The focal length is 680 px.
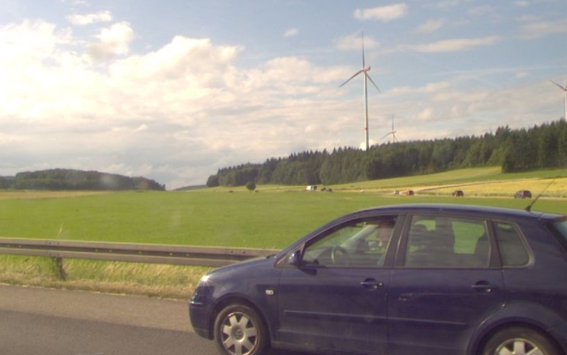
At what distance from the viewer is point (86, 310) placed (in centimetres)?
907

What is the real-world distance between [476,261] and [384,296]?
1.22 meters

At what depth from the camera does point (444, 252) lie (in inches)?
246

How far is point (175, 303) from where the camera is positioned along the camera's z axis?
991cm

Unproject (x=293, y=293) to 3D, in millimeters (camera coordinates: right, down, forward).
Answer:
(85, 963, 5916)

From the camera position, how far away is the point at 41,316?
8.67m

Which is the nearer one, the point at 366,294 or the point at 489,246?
the point at 366,294

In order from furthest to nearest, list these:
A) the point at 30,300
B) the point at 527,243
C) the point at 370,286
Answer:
the point at 30,300, the point at 527,243, the point at 370,286

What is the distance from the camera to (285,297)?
19.7 feet

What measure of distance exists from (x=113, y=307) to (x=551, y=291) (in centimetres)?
619

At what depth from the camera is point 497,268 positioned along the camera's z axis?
575cm

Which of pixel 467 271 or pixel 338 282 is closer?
pixel 338 282

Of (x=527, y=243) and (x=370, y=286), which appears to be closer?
(x=370, y=286)

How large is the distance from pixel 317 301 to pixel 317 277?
0.63 feet

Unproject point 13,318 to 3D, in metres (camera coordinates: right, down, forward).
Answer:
(-3.42, 1.71, 8.56)

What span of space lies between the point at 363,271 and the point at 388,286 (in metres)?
0.28

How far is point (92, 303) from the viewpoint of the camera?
32.0 feet

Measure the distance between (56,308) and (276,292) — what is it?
464cm

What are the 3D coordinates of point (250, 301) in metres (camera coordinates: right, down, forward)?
(-0.31, 1.12, 6.43)

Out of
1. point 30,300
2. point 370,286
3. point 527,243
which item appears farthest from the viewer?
point 30,300

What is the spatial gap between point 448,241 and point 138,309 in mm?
4705

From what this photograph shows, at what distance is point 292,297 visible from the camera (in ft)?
19.4

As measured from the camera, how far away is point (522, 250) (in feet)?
19.4
